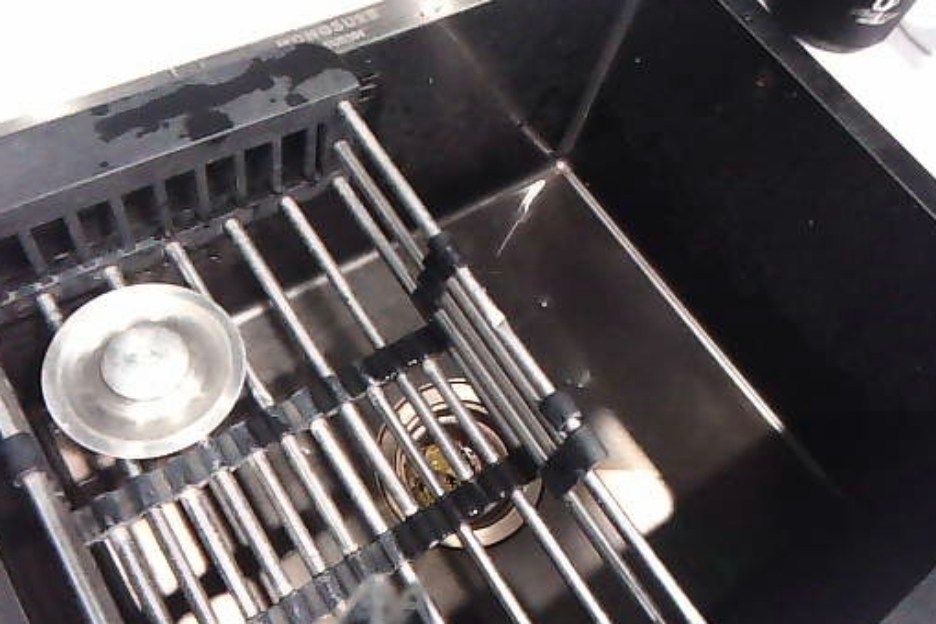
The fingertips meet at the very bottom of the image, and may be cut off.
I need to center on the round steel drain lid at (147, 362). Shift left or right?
left

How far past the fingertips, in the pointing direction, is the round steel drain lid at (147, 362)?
roughly 247 mm

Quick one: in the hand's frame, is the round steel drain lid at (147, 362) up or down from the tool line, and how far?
down: 136 mm

